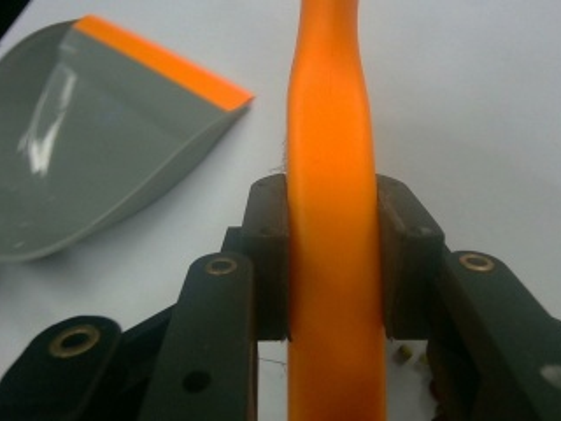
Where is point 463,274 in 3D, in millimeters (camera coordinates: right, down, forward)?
(33, 12, 68)

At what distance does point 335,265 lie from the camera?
0.265 feet

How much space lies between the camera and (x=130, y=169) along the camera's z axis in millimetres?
222

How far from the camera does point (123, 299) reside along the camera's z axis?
0.650 feet

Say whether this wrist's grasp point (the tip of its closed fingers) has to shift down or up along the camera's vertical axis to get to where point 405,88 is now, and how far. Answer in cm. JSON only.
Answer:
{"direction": "up", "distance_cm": 6.3}

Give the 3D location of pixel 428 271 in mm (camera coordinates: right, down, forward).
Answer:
(29, 12, 74)

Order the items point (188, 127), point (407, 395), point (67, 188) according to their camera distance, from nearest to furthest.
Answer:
point (407, 395) < point (188, 127) < point (67, 188)

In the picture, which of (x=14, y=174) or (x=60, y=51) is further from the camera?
(x=60, y=51)

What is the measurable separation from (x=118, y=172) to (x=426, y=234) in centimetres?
19.8

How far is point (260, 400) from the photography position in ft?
0.510

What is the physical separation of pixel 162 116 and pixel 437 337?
7.66 inches

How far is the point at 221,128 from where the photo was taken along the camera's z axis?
198mm

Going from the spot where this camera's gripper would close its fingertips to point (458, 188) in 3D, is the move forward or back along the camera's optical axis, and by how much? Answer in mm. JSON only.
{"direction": "forward", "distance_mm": 39}

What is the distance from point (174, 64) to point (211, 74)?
0.095 ft

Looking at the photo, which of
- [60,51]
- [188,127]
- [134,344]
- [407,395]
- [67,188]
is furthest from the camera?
[60,51]

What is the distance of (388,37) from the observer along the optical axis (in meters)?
0.185

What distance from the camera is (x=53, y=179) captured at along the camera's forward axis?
244mm

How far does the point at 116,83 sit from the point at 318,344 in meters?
0.229

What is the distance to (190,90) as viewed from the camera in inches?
8.58

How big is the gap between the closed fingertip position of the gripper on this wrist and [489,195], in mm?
77

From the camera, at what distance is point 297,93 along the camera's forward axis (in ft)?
0.265

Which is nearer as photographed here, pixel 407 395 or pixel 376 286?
pixel 376 286

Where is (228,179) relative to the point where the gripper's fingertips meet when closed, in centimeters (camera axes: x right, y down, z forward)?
(-4.0, -2.2, 8.4)

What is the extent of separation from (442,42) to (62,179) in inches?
9.02

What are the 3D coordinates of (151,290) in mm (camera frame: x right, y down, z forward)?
(-64, 40, 193)

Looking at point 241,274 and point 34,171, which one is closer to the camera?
point 241,274

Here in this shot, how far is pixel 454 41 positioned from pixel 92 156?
0.211 meters
